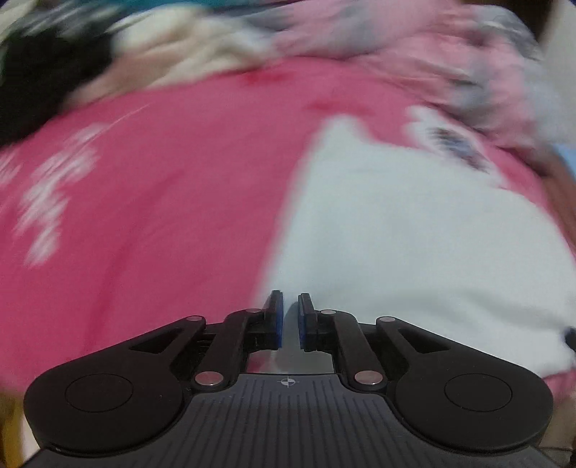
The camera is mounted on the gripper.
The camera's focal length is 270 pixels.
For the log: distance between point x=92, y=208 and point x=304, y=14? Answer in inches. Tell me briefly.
About 23.1in.

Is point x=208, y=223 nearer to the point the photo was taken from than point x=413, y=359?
no

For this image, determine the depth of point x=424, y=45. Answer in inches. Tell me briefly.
20.1in from the camera.

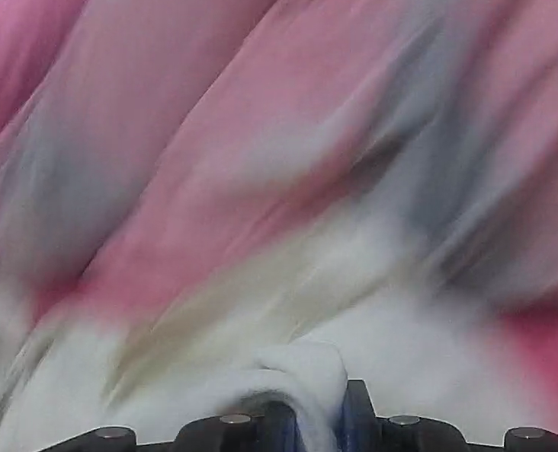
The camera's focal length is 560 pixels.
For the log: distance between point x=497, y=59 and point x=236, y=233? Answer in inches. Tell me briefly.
About 7.8in.

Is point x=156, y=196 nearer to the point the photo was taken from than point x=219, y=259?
no

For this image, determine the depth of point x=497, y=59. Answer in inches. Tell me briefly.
11.0in from the camera.

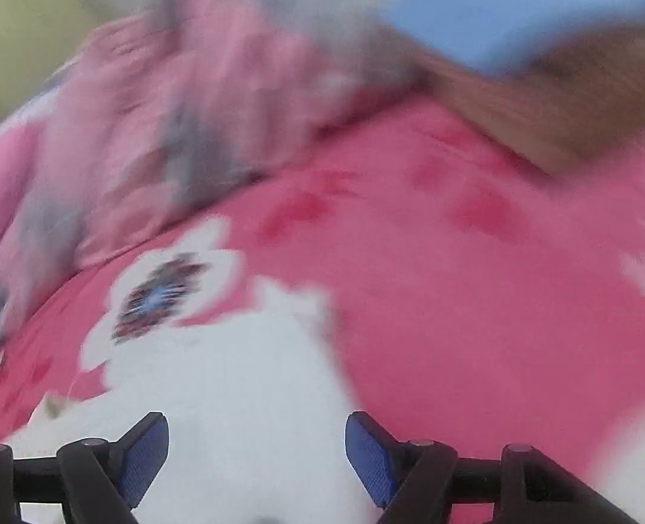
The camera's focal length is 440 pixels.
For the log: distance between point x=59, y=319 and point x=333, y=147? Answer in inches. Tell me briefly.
About 19.1in.

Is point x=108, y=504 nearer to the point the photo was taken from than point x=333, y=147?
yes

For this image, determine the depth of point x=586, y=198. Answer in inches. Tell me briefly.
10.9in from the camera.

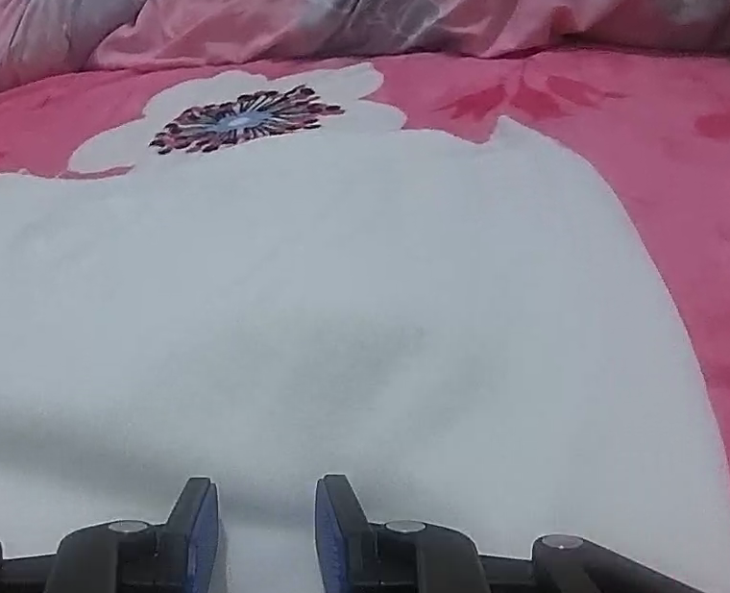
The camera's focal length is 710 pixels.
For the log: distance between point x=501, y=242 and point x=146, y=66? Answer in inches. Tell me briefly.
About 21.9in.

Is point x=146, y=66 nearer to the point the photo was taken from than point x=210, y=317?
no

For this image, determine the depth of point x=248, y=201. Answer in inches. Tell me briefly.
10.6in from the camera.

